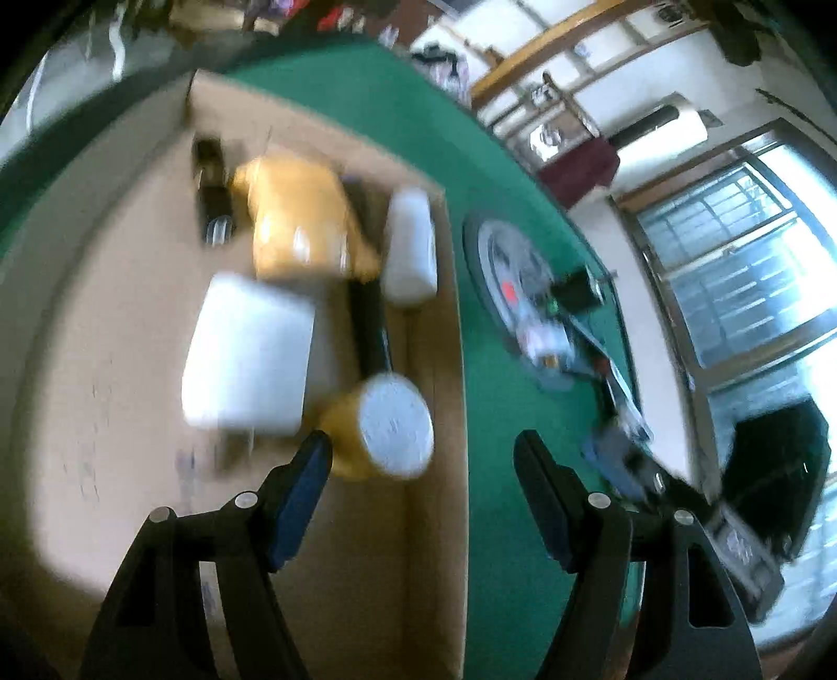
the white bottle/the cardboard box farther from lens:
The white bottle.
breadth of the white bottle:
28 millimeters.
